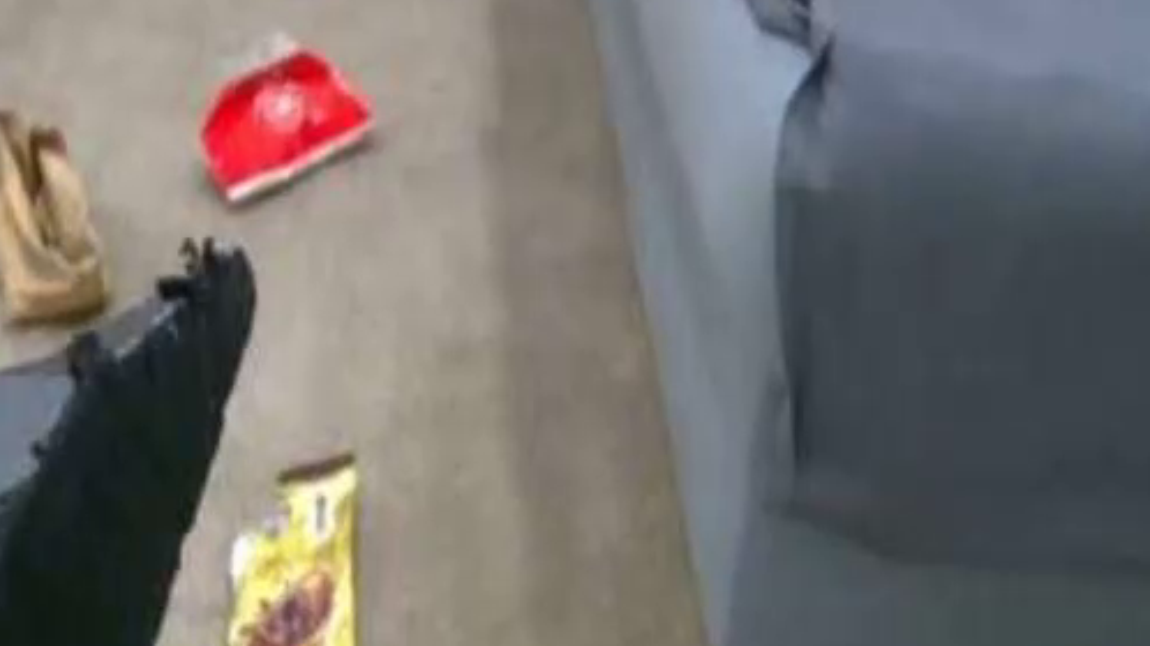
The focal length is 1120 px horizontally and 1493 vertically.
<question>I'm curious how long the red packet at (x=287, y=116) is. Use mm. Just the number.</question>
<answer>144</answer>
